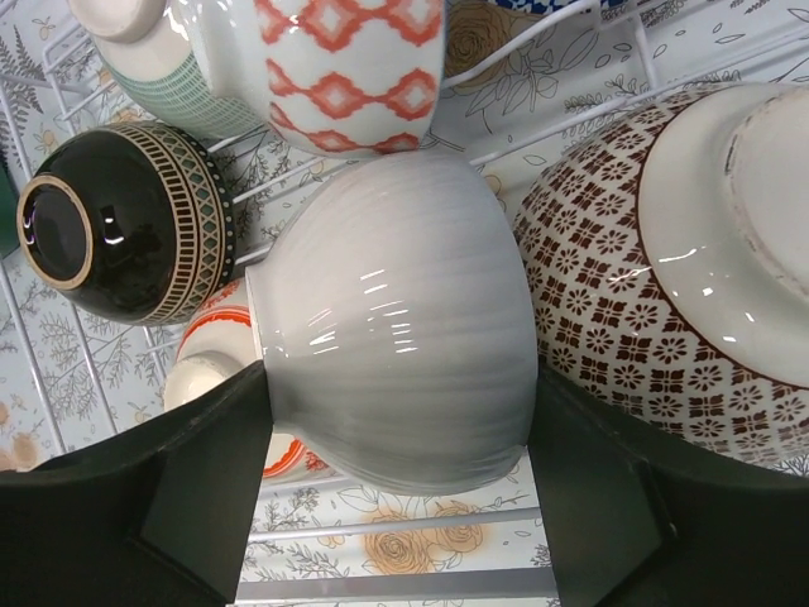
Depth of the bowl seen at (124, 214) from the viewer? Tell me briefly. Answer: Close to 22.1 cm.
How broad is the bowl seen at (124, 214)? Tell me briefly. Answer: roughly 9.9 cm
